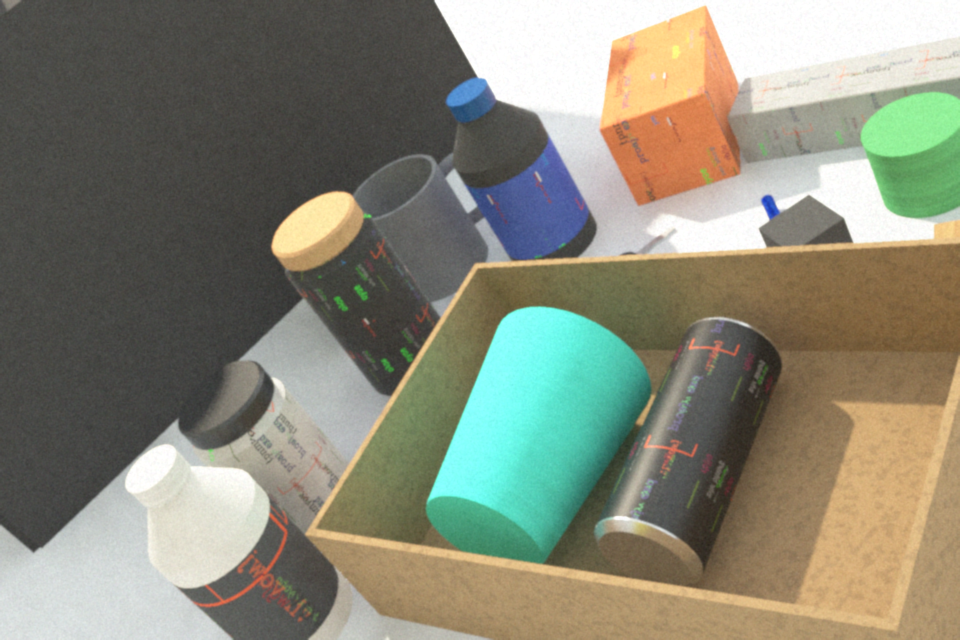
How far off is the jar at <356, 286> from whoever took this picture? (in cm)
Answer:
Around 69 cm
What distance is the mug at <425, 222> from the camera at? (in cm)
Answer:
Around 78 cm
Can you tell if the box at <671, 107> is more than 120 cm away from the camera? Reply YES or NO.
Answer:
NO
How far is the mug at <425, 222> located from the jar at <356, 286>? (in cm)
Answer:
Around 11 cm
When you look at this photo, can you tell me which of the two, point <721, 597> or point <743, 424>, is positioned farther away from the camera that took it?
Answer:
Point <743, 424>
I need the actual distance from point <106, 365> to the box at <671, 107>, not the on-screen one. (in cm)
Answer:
Around 45 cm
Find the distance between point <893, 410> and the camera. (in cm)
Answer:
Around 55 cm
